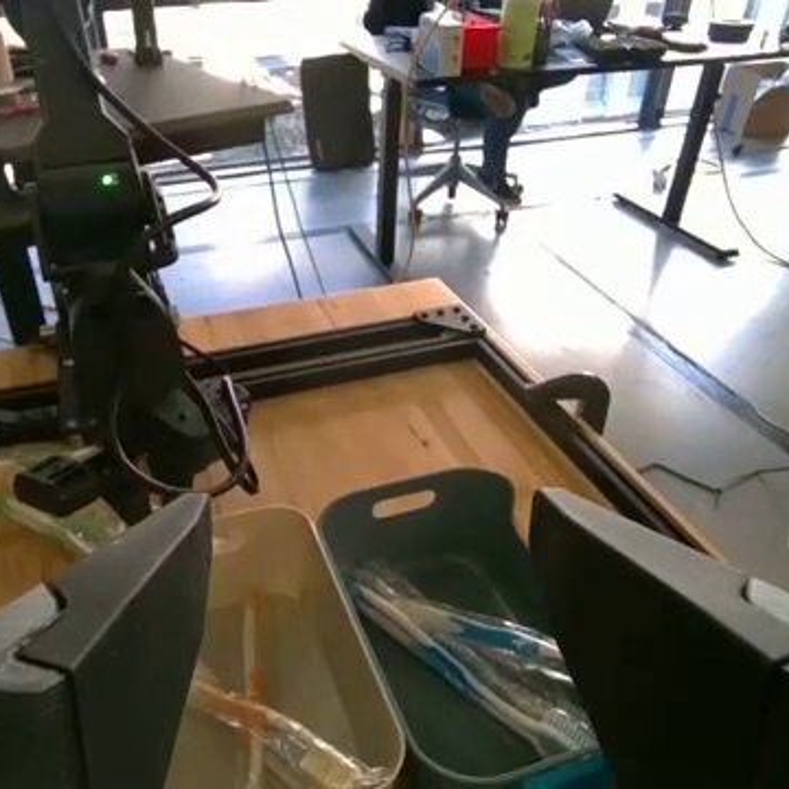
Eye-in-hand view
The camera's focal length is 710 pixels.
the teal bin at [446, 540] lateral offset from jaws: 8.3cm to the right
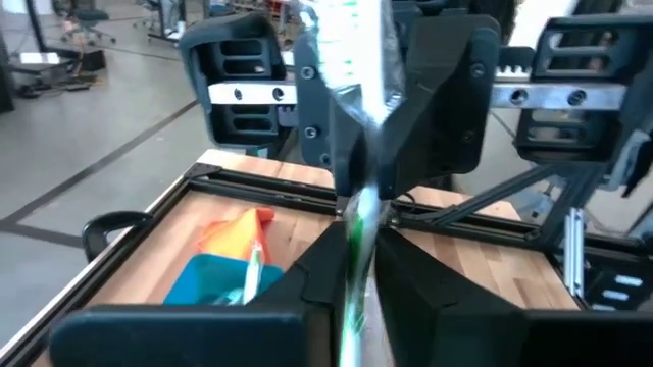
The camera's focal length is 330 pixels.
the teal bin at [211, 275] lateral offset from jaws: 17.0cm to the left
